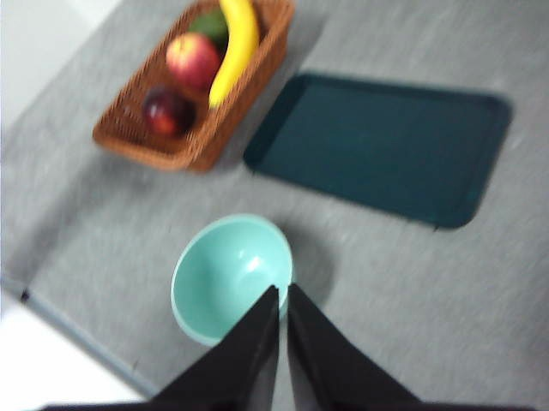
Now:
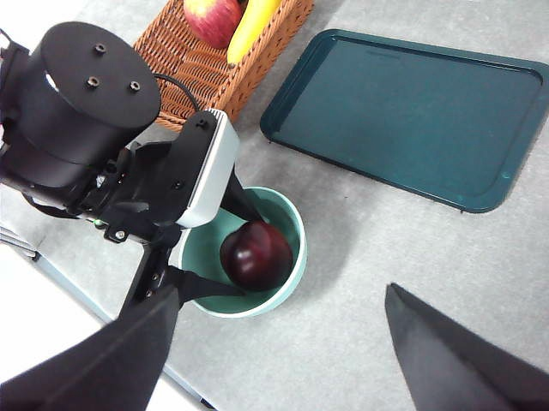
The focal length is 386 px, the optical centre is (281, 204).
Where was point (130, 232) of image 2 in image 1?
moved
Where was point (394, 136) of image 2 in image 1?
[368, 164]
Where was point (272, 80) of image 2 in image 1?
[253, 117]
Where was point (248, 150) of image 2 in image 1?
[233, 182]
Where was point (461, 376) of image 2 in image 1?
on the gripper
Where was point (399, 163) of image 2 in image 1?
[375, 187]
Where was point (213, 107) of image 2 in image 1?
[197, 146]
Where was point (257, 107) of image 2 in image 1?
[240, 143]
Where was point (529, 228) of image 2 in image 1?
[497, 240]
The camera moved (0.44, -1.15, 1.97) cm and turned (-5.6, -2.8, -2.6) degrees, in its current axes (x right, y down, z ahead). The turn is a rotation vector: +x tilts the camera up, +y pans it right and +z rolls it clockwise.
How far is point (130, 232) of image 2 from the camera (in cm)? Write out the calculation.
Same point in image 1: it moved, so can't triangulate
Estimated depth ≈ 24.3 cm
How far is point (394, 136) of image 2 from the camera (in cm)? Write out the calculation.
Same point in image 1: (368, 164)
Lens distortion: small
With the camera's turn undone = (368, 164) rotated by (5.6, 2.8, 2.6) degrees = (392, 129)
Disparity in y = 129 − 136 = -7 px, too small to triangulate
Estimated depth ≈ 38.7 cm
